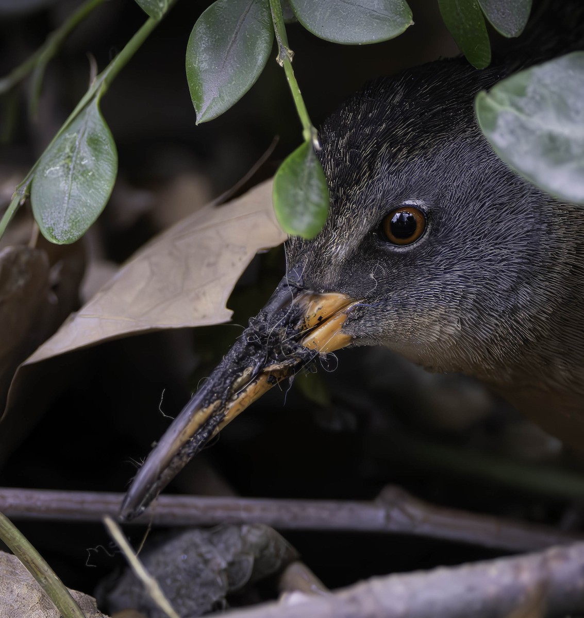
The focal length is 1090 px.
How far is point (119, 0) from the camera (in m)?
0.194
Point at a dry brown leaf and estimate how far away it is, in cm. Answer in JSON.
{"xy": [176, 275], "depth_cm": 14.8}
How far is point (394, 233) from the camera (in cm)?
14.2
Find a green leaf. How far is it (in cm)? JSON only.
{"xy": [74, 178], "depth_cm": 12.9}
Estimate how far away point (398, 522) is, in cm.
15.2
